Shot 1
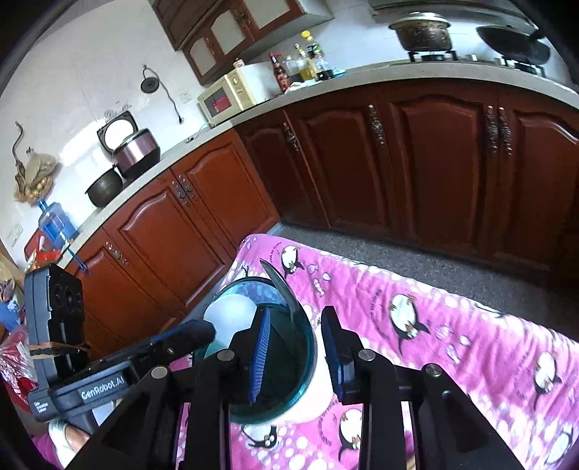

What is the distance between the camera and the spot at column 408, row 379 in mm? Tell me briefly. 65 millimetres or so.
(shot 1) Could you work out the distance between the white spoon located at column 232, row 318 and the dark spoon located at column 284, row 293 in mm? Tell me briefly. Just about 55 millimetres.
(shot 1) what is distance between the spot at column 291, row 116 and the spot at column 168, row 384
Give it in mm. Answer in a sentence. I'd say 979 millimetres.
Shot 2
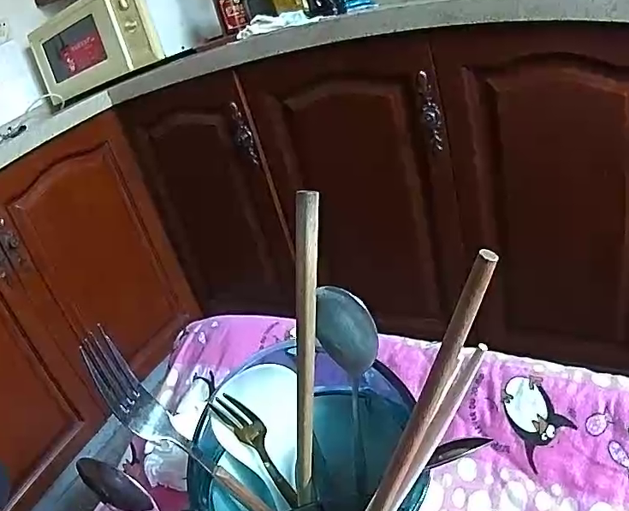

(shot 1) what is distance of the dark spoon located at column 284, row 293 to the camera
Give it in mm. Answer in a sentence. It's 179 millimetres away.
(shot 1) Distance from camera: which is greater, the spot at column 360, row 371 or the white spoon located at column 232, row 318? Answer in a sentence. I'd go with the white spoon located at column 232, row 318.
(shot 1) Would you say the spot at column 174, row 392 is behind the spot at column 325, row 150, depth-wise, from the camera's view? no
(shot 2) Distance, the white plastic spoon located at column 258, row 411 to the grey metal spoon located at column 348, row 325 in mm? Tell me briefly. Somewhere around 70 millimetres.
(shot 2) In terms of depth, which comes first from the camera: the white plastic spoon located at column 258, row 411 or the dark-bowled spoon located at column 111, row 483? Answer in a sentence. Pretty sure it's the dark-bowled spoon.
